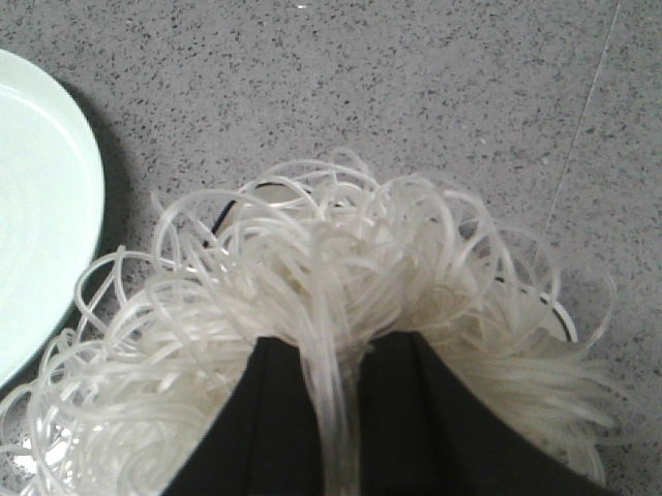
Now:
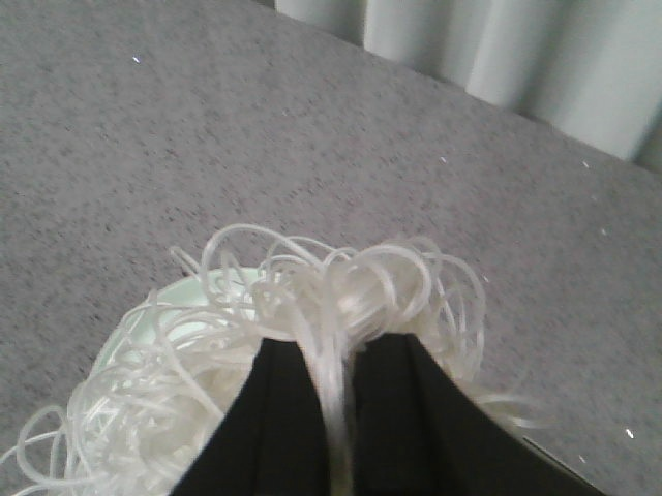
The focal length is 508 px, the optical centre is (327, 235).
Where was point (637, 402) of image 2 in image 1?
[509, 133]
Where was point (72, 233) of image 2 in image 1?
out of view
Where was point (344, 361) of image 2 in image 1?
moved
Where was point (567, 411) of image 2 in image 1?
[411, 163]
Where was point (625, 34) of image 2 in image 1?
out of view
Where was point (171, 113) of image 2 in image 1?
out of view
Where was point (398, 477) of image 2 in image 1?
on the gripper
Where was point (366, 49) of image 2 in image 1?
out of view
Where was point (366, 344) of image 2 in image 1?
on the gripper
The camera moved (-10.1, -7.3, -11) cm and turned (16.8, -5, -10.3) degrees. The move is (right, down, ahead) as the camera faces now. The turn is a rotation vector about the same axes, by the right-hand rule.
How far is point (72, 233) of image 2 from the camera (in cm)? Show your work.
Match in image 1: out of view, so can't triangulate
Depth ≈ 42.5 cm
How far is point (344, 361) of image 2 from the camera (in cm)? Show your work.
Match in image 1: it moved, so can't triangulate
Depth ≈ 11.5 cm
